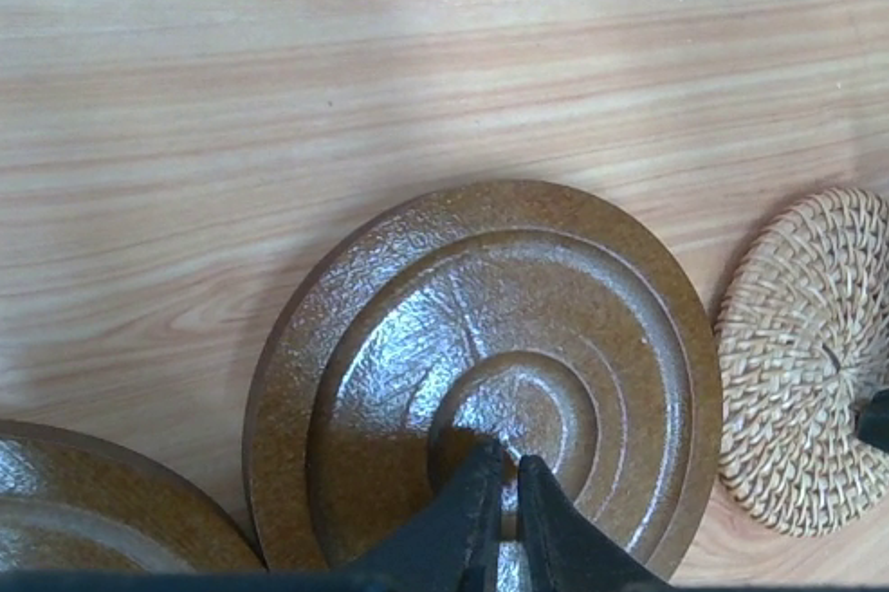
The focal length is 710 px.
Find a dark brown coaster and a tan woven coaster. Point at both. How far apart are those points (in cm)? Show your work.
Dark brown coaster: pixel (520, 313), depth ≈ 14.4 cm
Tan woven coaster: pixel (828, 322), depth ≈ 19.7 cm
Offset across the image ≈ 8.8 cm
Depth offset = 19.7 - 14.4 = 5.3 cm
Straight-line distance = √(offset across the image² + depth offset²) = √(8.8² + 5.3²) = 10.3 cm
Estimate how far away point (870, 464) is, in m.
0.216
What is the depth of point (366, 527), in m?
0.137
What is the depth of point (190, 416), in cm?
12.6
